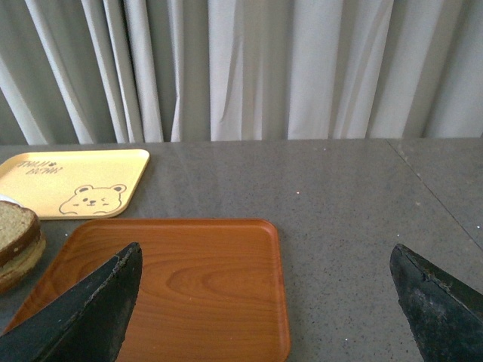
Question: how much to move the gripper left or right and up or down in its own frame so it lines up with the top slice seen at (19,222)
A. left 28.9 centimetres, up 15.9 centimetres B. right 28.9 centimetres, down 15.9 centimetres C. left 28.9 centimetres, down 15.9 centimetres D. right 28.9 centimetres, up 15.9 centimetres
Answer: C. left 28.9 centimetres, down 15.9 centimetres

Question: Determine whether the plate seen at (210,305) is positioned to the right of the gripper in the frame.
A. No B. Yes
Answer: A. No

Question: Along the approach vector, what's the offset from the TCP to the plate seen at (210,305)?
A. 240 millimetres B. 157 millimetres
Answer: B. 157 millimetres

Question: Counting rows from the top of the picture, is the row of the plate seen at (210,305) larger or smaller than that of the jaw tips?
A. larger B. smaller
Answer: A. larger

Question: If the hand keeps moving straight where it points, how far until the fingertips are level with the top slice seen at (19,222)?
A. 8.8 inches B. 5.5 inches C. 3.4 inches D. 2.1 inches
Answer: A. 8.8 inches

